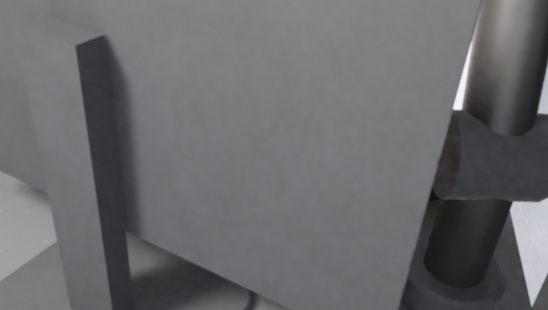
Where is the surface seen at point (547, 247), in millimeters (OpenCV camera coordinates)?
(853, 289, 1696)

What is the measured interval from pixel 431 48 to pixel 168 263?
0.392 metres

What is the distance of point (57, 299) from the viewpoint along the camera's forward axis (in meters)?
0.515

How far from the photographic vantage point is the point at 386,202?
310 millimetres

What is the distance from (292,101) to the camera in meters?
0.311

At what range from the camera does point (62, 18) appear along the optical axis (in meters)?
0.375

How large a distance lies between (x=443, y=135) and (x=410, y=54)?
4.4 centimetres

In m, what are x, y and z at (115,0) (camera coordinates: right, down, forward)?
(-0.099, -0.097, 0.344)

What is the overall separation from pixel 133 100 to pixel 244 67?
10.0cm

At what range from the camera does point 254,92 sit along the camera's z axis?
1.054ft

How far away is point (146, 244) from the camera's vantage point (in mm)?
585

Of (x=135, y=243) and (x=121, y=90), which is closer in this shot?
(x=121, y=90)

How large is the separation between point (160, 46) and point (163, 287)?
28.0 centimetres

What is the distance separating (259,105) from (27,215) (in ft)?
1.381

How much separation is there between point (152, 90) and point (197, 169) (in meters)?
0.061

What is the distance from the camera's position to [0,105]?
1.515ft

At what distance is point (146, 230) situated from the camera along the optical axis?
43.7 centimetres

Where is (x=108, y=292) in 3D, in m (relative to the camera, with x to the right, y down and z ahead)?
(-0.139, 0.116, 0.459)

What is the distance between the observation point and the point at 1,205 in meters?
0.641
